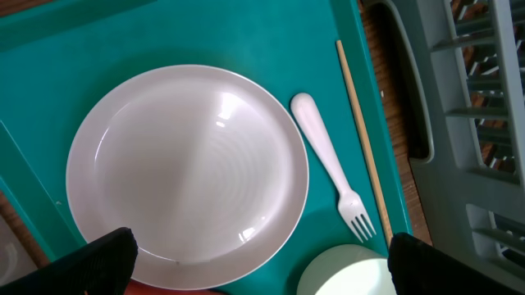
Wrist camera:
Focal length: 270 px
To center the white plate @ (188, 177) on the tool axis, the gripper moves 6.3 cm left and 4.9 cm down.
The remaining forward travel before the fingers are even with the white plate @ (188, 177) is 12.1 cm.
